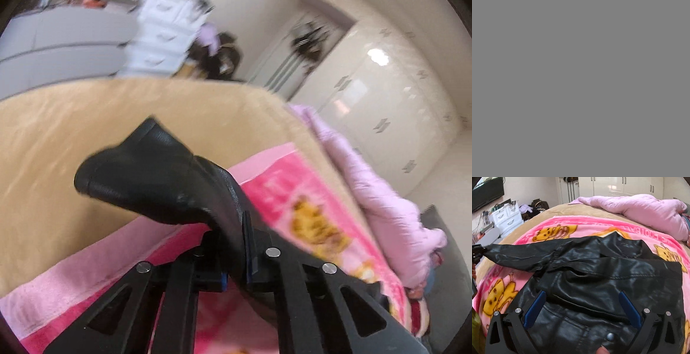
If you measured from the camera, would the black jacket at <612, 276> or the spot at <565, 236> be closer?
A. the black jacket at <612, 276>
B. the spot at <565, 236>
A.
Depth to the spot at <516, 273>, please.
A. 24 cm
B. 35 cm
A.
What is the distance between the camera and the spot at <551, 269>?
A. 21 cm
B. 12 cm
A.
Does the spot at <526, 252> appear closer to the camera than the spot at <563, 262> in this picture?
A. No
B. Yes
A.
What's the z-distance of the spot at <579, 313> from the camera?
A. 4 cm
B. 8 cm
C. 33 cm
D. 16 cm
D.
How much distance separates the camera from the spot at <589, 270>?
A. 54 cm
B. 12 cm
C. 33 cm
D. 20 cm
D.
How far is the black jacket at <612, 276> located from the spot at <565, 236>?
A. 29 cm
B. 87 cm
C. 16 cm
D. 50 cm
A.
